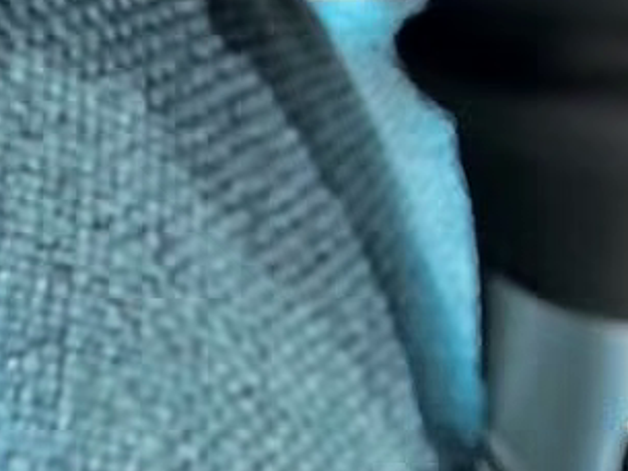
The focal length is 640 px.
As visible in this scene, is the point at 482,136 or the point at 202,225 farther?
the point at 202,225

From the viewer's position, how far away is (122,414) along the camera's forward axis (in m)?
0.080

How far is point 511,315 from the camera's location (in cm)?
7.4

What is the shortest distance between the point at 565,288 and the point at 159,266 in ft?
0.161

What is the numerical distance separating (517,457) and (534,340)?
0.019 meters

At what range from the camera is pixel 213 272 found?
8.8 cm

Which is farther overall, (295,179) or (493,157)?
(295,179)

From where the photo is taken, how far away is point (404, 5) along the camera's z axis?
0.359ft

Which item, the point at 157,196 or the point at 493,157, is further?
the point at 157,196

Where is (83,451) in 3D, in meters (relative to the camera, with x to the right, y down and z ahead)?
(-0.027, 0.025, 0.077)

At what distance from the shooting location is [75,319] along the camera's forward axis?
0.261 ft

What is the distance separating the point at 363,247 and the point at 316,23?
36 mm

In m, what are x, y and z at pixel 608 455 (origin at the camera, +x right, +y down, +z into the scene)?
(0.032, 0.024, 0.076)

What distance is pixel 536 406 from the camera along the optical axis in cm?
7.7

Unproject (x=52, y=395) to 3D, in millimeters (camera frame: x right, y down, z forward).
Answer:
(-31, 19, 77)

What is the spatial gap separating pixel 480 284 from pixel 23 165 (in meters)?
0.058

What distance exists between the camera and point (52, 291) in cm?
7.9

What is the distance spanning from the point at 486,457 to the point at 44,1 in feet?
0.278

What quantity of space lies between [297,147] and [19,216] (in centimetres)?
3.8

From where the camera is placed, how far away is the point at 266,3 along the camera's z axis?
3.70 inches

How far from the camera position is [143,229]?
8.5cm
